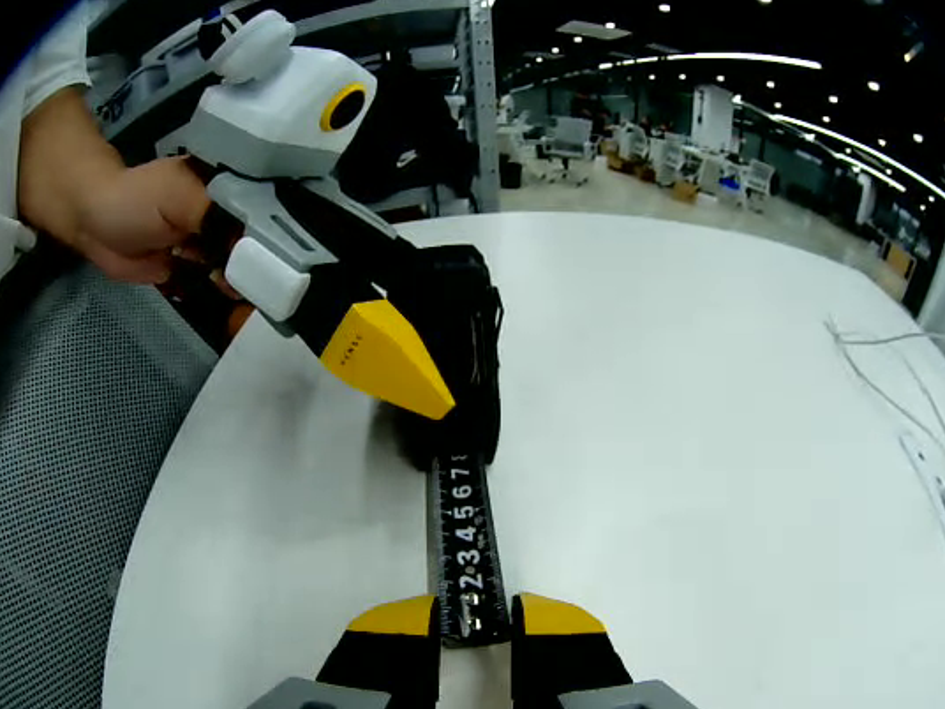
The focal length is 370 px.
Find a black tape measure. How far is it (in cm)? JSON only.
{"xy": [462, 538], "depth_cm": 12.4}
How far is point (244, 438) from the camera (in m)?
0.19
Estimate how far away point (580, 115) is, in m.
3.58
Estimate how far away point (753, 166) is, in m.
2.38
